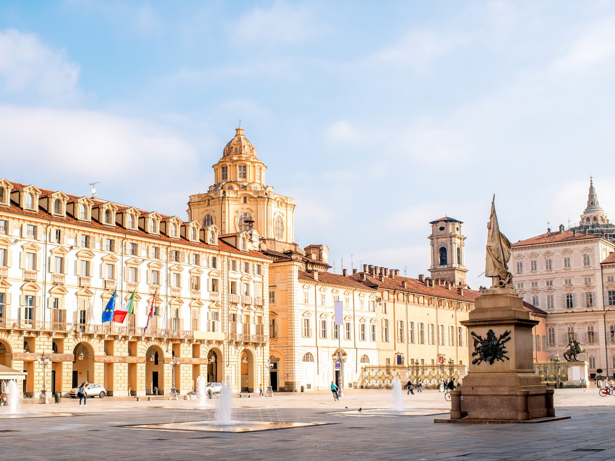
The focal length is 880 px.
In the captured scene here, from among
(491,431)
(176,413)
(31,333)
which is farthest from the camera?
(31,333)

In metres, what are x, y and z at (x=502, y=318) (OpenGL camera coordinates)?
(5.90, -2.66, -26.74)

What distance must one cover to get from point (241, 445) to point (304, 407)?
25510 millimetres

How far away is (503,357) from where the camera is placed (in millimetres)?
26644

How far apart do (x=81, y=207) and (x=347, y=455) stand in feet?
177

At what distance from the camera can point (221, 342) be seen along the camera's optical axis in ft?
261

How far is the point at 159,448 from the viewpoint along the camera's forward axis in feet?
66.1

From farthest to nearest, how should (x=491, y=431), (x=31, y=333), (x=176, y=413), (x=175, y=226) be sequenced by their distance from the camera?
1. (x=175, y=226)
2. (x=31, y=333)
3. (x=176, y=413)
4. (x=491, y=431)

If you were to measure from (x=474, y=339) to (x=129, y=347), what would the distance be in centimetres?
4872

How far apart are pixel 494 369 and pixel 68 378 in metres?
45.5

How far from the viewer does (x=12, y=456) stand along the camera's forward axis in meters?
18.2

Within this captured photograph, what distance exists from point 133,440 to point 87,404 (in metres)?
30.6

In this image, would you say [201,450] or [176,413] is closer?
[201,450]

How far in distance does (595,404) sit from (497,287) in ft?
60.1

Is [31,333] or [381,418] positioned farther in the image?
[31,333]

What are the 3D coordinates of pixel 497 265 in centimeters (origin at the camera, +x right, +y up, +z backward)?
(610, -113, -2832)

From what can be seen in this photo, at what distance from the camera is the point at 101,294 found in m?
68.6

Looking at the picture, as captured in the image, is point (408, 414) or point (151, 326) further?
point (151, 326)

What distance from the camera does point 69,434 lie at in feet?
83.7

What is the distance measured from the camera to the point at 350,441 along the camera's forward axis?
857 inches

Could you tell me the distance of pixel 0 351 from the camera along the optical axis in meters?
61.8

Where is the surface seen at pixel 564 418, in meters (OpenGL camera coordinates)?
(8.31, -6.06, -28.57)

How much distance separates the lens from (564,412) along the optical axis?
113 ft
